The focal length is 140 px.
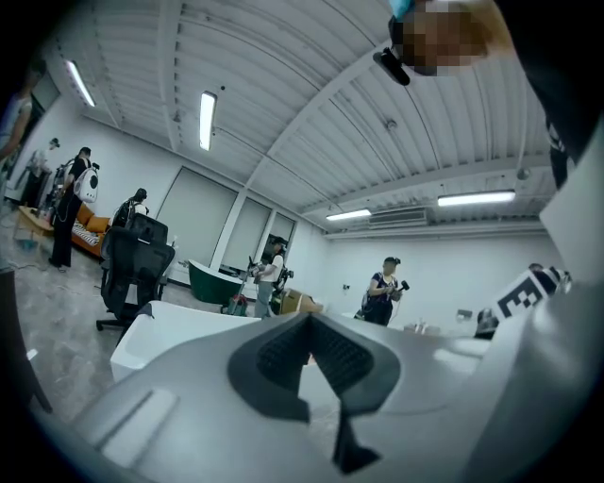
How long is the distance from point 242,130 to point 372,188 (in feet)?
7.87

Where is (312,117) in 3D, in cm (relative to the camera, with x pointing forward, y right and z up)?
(141.8, 9.9, 153.9)

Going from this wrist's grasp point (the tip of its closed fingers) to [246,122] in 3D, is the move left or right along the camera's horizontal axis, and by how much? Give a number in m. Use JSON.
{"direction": "left", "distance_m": 0.854}

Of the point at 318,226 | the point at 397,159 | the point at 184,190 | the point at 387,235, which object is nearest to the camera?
the point at 397,159

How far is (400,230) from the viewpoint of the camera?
2.77 m

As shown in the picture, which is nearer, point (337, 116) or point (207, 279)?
point (337, 116)

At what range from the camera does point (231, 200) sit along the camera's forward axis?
3.24 metres

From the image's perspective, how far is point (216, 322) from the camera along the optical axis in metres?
0.91

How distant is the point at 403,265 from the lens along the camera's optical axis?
287.2 centimetres

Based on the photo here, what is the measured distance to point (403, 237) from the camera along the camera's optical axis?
3.06m

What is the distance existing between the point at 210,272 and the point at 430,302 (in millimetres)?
4469

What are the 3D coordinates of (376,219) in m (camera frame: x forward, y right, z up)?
(3.030, 1.629, 0.519)

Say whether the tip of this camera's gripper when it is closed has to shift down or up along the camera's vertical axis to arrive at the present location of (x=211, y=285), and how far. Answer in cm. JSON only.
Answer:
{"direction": "down", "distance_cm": 75.8}

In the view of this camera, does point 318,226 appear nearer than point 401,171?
No

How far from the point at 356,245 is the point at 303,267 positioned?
1.74 m

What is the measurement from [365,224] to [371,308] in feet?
8.35

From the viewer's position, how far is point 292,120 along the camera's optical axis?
1.51m

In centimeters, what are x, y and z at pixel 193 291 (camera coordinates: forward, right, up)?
(226.8, -215.2, -95.6)

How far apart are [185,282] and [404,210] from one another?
4.86 m

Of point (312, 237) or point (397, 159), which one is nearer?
point (397, 159)

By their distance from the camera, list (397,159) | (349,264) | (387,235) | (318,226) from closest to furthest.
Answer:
(397,159) < (387,235) < (349,264) < (318,226)

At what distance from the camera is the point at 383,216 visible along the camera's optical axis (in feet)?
9.48

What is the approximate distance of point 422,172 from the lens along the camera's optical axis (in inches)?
64.18

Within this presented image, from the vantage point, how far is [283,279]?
2165 mm

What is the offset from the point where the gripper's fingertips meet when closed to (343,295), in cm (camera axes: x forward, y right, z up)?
(371.7, 110.7, -148.4)

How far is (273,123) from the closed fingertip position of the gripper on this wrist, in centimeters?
230.0

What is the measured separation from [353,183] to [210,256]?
135.57 inches
